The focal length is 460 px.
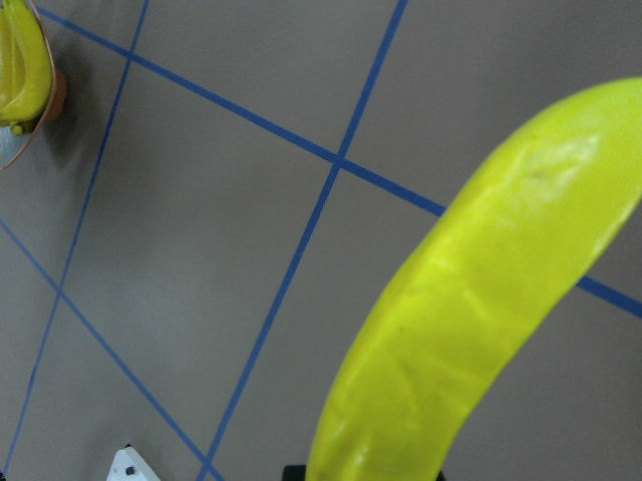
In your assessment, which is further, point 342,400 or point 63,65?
point 63,65

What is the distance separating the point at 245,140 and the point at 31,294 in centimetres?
54.7

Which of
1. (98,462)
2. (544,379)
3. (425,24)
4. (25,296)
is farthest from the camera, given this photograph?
(25,296)

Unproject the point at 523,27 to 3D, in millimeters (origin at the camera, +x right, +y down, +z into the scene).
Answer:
(160, -168, 367)

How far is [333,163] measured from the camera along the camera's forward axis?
1.524ft

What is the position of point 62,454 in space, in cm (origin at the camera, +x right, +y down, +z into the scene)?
(-41.7, 34.8, 74.3)

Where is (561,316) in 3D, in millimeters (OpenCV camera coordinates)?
(180, 58, 347)

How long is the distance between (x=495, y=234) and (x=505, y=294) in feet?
0.05

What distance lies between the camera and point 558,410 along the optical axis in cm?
34.6

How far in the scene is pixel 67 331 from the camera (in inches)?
29.15

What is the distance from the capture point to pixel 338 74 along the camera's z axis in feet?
1.52

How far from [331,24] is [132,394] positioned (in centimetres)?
53.9

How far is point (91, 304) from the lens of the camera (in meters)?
0.70

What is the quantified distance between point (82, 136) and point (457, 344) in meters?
0.77

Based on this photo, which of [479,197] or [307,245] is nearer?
[479,197]

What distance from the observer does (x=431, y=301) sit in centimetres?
11.5

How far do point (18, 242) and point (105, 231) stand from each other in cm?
28.5

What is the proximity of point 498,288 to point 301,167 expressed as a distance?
1.268ft

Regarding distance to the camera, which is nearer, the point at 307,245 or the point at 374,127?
the point at 374,127

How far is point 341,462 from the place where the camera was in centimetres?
11.8

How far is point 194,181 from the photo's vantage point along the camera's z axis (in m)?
0.58

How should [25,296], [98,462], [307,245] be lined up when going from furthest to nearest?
[25,296], [98,462], [307,245]

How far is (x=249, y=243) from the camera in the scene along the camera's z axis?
525 millimetres
